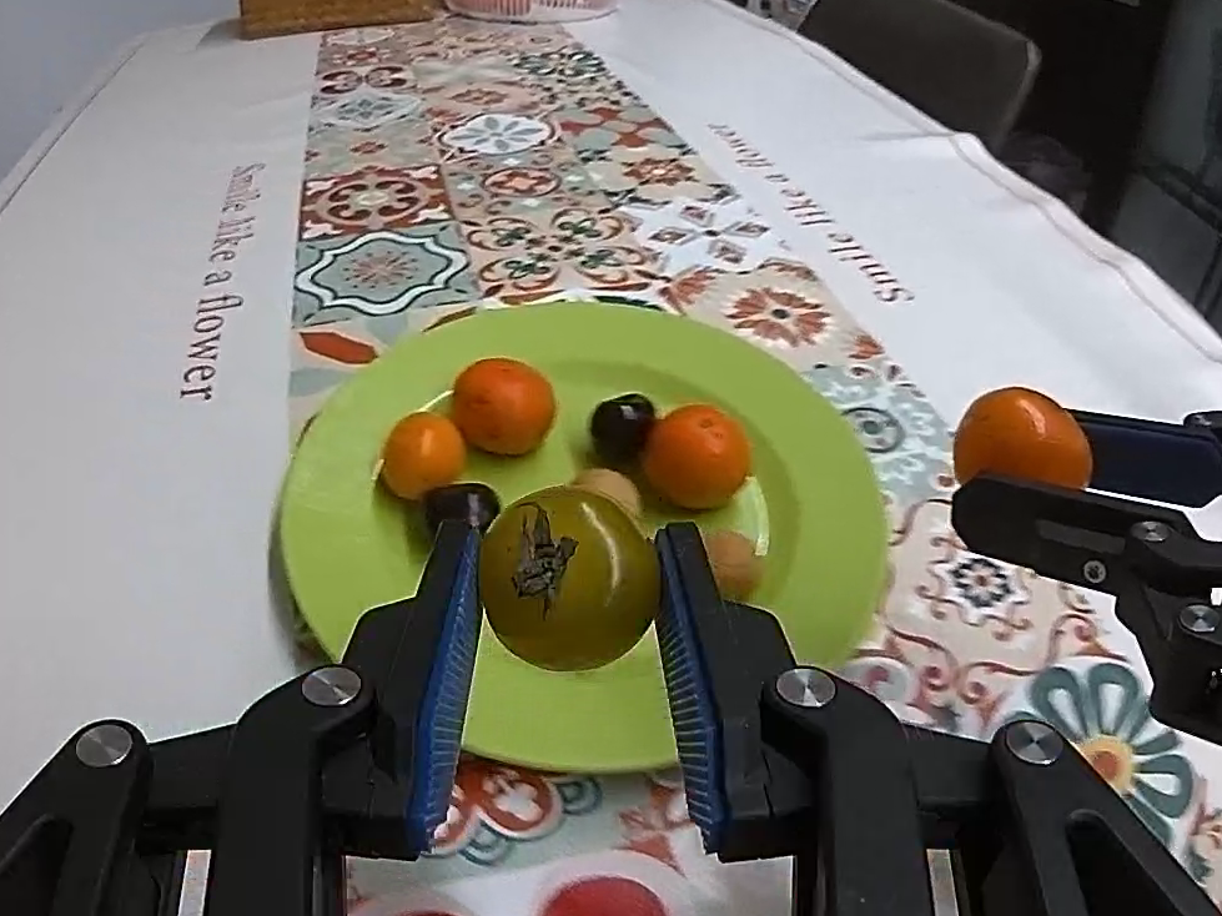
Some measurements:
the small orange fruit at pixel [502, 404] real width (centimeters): 4
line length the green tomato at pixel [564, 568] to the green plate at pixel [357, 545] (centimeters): 16
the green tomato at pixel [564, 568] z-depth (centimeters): 11
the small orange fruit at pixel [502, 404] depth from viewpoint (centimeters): 28
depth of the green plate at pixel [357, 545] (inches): 10
